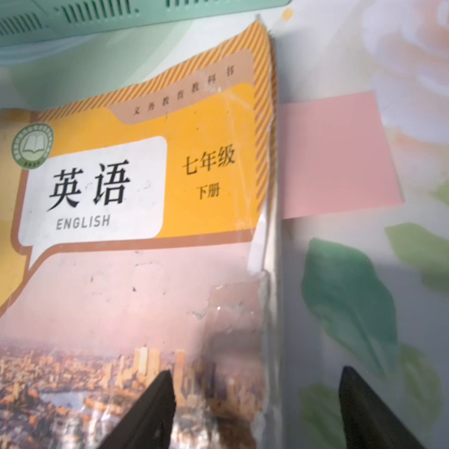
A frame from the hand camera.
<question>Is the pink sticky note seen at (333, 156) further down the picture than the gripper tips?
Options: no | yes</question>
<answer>no</answer>
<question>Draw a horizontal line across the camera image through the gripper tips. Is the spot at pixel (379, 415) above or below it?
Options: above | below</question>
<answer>below</answer>
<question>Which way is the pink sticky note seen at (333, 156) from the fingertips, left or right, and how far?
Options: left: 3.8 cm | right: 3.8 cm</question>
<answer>right: 3.8 cm</answer>
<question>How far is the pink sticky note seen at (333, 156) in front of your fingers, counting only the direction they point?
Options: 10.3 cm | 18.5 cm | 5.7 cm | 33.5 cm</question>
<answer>5.7 cm</answer>
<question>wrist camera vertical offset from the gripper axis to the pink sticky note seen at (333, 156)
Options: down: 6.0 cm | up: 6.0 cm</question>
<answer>up: 6.0 cm</answer>
